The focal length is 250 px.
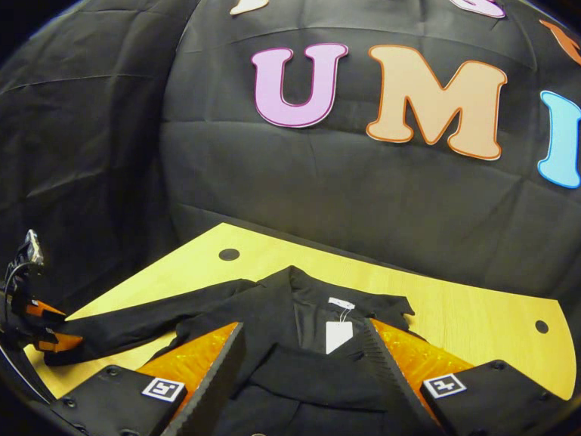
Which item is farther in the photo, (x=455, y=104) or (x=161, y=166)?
(x=161, y=166)

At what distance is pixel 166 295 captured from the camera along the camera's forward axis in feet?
1.480

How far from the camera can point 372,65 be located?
490 millimetres

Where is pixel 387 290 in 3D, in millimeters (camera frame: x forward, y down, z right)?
(497, 176, 214)

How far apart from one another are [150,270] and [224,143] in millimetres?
497

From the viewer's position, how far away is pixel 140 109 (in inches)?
28.74

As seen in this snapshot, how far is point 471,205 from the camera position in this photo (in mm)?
501

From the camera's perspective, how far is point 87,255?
630 millimetres

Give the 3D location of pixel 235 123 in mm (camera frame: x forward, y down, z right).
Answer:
(726, -342, -173)

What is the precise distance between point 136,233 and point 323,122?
0.811 metres

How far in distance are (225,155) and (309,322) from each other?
0.635 m

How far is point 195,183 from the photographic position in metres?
0.884

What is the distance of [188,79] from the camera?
72.8cm

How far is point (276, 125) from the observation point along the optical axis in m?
0.675

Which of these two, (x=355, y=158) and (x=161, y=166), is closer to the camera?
(x=355, y=158)

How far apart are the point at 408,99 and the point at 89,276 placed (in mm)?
1131

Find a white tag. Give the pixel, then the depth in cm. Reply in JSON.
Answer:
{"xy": [337, 335], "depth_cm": 37.6}
